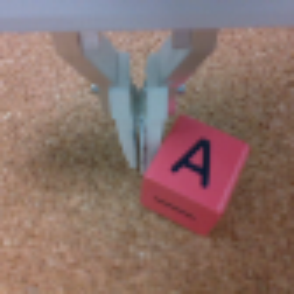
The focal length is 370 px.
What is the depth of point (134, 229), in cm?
17.8
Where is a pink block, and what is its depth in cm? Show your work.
Position in the image: (190, 183)
Endpoints: (158, 157), (230, 193)
Size in the image = sqrt((230 - 158)**2 + (193 - 157)**2) = 80 px
Real size ~ 3.3 cm
Depth = focal length * real size / size in the image = 370 * 3.3 / 80 = 15.3 cm
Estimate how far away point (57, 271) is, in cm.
17.1
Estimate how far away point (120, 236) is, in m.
0.177
